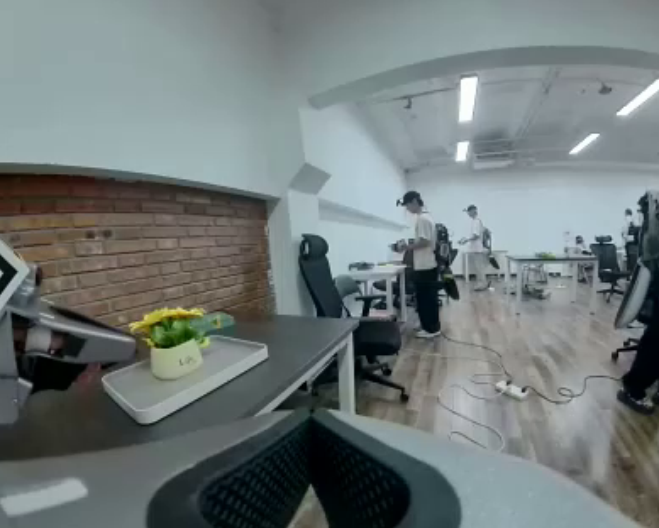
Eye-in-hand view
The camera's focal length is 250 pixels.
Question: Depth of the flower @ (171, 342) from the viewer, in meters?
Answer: 0.53 m

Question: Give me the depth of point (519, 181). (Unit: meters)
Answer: 4.59 m

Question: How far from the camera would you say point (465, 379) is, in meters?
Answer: 1.65 m

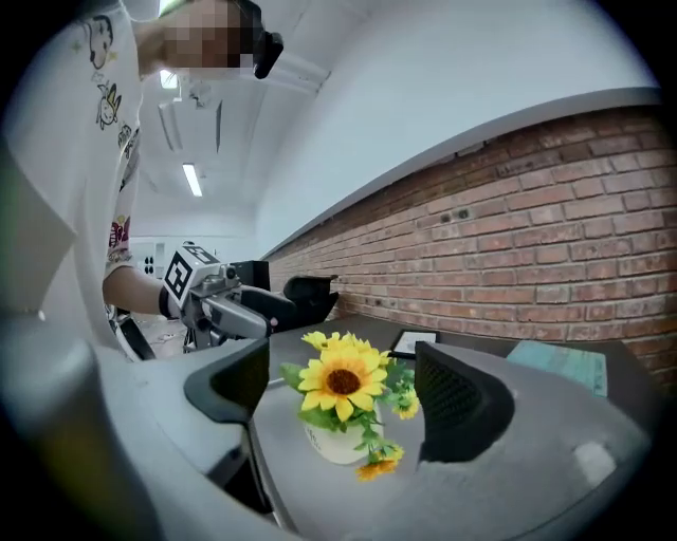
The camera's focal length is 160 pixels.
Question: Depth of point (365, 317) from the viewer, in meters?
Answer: 0.88 m

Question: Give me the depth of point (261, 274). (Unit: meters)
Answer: 2.05 m

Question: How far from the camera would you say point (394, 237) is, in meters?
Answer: 0.74 m

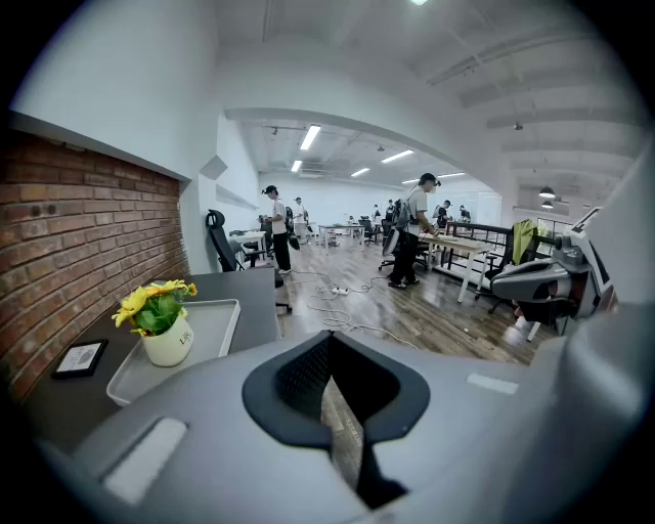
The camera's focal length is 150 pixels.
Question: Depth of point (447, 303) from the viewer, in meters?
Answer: 1.63 m

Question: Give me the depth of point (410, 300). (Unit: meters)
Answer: 1.78 m

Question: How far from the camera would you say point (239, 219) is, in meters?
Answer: 2.88 m

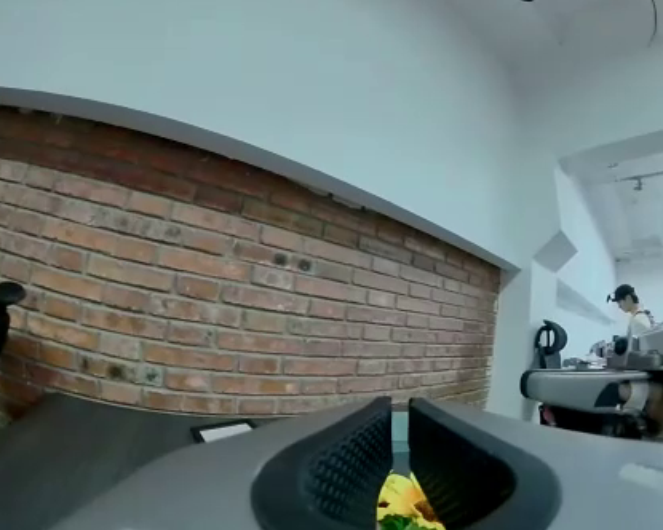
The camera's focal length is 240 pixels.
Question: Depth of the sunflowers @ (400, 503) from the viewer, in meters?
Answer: 0.15 m

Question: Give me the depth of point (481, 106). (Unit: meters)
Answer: 0.95 m

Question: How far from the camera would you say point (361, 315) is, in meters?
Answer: 0.76 m

